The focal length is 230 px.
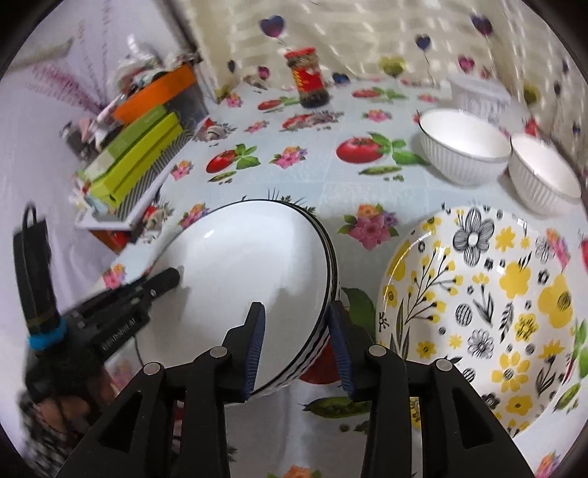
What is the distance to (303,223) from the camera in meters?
0.166

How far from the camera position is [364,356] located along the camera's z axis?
0.245 feet

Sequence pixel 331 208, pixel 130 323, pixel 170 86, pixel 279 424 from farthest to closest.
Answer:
1. pixel 170 86
2. pixel 331 208
3. pixel 279 424
4. pixel 130 323

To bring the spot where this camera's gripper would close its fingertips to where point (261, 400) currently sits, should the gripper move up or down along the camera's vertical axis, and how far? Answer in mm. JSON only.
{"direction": "down", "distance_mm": 86}

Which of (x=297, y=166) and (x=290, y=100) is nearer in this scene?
(x=297, y=166)

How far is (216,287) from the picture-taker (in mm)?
191

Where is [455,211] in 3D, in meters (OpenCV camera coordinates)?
(0.125, -0.030, 0.139)

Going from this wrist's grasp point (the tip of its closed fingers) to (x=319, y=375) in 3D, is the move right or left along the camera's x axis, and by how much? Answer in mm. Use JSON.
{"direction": "right", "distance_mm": 19}

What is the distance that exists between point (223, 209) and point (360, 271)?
138 mm

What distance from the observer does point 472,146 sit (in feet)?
0.675

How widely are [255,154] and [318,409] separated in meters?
0.363

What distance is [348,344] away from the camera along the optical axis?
83mm

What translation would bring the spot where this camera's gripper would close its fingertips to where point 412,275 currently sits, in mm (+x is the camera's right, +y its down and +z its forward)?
(84, -18, 16)

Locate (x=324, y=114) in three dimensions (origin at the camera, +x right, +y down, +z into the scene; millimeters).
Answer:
(60, -264, 380)

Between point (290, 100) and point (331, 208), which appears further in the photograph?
point (290, 100)

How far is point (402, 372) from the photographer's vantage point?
0.062 metres

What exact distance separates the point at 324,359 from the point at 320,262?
78 mm

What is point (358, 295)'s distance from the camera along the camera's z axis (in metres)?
0.181

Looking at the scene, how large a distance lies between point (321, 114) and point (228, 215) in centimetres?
31.5

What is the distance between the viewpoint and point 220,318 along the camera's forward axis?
0.584ft

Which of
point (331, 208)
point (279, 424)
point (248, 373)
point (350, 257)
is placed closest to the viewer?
point (248, 373)

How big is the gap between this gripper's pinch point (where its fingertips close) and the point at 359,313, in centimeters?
7.0

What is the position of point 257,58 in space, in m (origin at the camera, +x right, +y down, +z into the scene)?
(-0.097, -0.521, 0.446)

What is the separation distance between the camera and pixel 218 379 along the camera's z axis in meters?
0.064

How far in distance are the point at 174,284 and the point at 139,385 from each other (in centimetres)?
15.2

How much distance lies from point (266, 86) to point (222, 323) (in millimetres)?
653

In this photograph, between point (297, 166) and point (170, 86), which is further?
point (170, 86)
